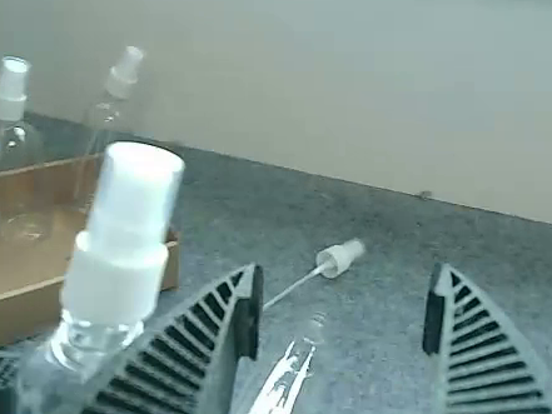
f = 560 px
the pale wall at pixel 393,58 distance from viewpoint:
49.3 cm
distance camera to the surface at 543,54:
45.2 cm
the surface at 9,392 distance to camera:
18.9 cm
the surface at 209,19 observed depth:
52.8 cm
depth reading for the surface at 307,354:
37.7 cm
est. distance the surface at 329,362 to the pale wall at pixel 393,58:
27.2 cm
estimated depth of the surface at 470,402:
8.7 cm
